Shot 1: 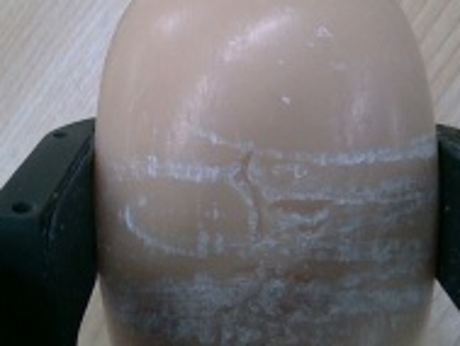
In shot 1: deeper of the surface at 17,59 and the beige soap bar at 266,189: The surface at 17,59
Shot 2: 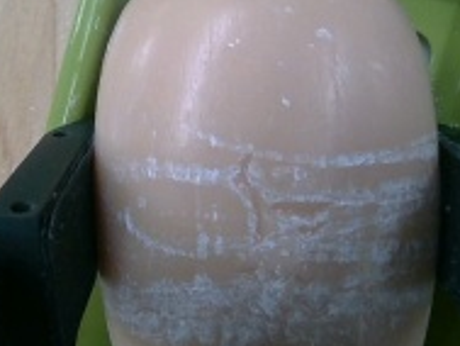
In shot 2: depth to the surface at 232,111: 6.6 centimetres
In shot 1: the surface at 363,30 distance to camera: 7.0 centimetres
